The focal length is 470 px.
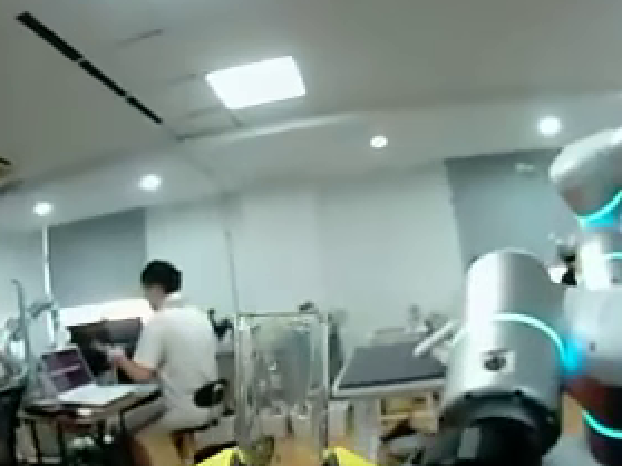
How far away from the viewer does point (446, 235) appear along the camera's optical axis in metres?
5.285

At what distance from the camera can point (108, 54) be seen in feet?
8.146

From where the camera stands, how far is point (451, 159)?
5450mm

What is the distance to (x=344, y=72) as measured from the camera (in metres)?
3.289

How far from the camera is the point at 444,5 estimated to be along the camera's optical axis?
2.496 metres

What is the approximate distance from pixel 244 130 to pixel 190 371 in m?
2.272

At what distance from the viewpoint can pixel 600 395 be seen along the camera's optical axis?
31.5 centimetres

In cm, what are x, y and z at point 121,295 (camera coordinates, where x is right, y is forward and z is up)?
(-230.0, 541.1, -73.7)

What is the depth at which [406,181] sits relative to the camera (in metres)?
5.407

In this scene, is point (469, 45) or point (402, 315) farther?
point (402, 315)

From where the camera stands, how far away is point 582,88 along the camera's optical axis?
3725mm

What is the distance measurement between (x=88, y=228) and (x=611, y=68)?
6.056m

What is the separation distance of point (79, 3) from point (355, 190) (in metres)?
3.892

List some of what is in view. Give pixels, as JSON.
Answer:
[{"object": "tube", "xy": [279, 391]}]

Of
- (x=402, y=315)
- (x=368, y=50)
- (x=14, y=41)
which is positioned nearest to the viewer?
(x=14, y=41)

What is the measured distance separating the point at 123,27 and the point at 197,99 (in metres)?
1.099

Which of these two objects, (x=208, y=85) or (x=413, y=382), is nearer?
(x=413, y=382)

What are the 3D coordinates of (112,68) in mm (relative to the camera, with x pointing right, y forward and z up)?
(-1206, 2638, 1051)
